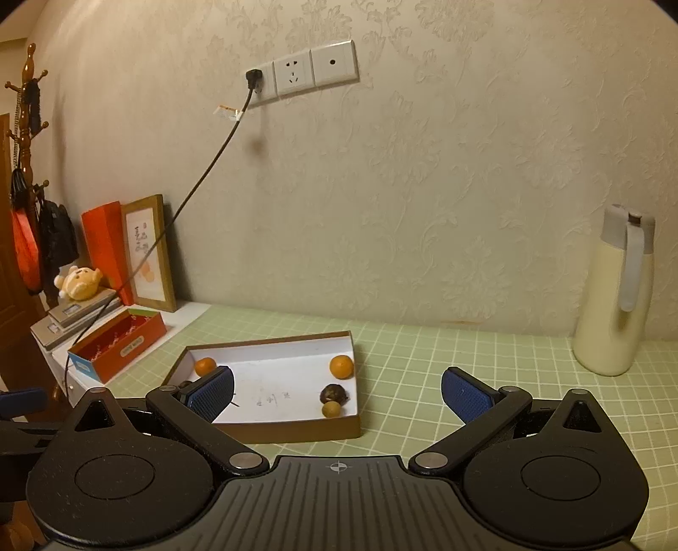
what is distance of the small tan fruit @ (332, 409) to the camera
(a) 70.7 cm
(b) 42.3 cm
b
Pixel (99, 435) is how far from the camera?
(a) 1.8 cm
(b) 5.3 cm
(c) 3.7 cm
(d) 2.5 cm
b
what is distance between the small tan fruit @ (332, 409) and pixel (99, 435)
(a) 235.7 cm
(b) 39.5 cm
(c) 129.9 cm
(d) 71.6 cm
b
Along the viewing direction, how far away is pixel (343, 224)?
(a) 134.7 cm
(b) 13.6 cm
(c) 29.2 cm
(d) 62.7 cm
d
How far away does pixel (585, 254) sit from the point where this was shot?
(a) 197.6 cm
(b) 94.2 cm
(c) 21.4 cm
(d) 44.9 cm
d
